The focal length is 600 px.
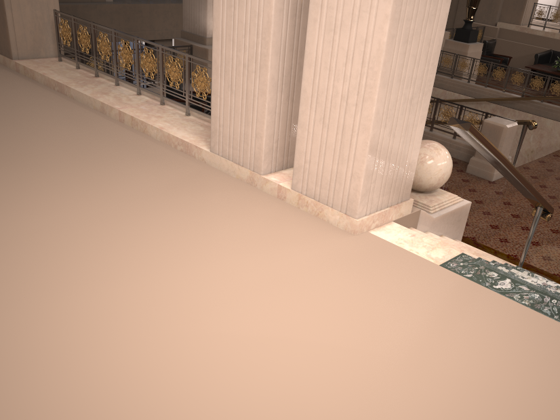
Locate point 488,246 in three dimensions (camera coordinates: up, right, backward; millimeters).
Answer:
(-415, 2406, -6843)

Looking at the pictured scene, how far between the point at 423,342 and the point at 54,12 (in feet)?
22.3

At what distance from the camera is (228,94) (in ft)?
17.2

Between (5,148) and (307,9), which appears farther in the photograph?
(5,148)

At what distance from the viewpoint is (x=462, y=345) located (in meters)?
3.34

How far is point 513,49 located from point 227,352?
16881 millimetres

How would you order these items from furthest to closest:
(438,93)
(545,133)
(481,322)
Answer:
(438,93) > (545,133) > (481,322)

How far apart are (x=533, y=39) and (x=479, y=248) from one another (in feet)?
41.3

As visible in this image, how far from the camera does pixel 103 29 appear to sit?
16.6 m

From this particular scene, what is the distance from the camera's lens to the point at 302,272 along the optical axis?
13.0ft

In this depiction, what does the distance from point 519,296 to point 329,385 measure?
1.70 meters

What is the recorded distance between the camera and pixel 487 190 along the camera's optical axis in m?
8.50

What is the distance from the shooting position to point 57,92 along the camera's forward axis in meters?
7.42

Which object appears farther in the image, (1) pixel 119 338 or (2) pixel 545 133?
(2) pixel 545 133

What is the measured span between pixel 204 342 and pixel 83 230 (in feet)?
5.10

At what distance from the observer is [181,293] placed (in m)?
3.61

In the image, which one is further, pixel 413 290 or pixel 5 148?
pixel 5 148

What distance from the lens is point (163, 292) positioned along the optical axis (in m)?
3.60

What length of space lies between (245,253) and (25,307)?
145cm

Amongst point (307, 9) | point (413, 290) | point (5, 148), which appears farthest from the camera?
point (5, 148)

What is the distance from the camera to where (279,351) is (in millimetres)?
3158

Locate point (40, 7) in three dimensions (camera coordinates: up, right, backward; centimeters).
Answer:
(255, -305, -819)

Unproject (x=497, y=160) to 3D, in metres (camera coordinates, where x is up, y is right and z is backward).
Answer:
(0.35, 1.56, -4.34)
